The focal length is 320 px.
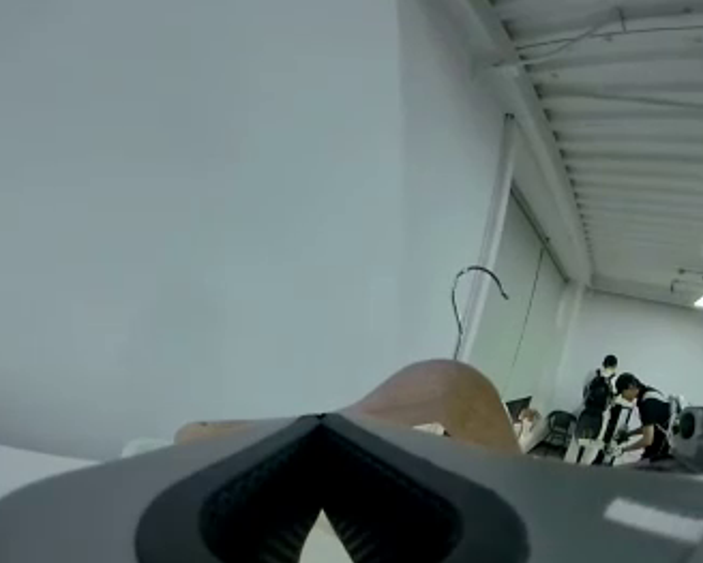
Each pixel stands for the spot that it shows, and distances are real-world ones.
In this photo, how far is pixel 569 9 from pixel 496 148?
81.7 centimetres

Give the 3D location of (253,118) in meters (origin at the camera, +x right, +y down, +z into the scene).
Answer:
(-0.225, -0.381, 0.679)

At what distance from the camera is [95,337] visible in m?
0.522

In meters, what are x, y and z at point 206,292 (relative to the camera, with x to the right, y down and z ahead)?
(-0.321, 0.027, 0.678)

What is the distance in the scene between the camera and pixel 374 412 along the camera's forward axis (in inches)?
8.51

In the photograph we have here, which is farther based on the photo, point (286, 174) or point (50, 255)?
point (286, 174)

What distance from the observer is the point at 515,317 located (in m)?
2.772

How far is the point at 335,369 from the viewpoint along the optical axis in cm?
101.1

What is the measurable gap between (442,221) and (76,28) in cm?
132.8

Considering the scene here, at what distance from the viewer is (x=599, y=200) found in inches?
101.61

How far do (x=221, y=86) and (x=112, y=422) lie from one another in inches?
30.60

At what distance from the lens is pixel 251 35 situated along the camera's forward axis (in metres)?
0.625

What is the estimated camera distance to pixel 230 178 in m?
0.668

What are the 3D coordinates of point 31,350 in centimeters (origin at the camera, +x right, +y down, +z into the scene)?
(-59.0, 13.9, 43.6)

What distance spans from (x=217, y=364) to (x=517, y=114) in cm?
200.7

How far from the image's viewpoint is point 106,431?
1.806ft

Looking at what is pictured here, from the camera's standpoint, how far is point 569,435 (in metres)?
4.085

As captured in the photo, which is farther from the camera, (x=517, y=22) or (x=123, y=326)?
(x=517, y=22)

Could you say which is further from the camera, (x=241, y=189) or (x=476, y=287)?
(x=476, y=287)

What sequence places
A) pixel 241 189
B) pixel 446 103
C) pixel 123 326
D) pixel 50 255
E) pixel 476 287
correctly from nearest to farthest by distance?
1. pixel 50 255
2. pixel 123 326
3. pixel 241 189
4. pixel 446 103
5. pixel 476 287

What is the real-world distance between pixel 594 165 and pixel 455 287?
6.029 ft

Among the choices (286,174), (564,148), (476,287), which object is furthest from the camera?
(564,148)

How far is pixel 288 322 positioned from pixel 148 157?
52.5 centimetres
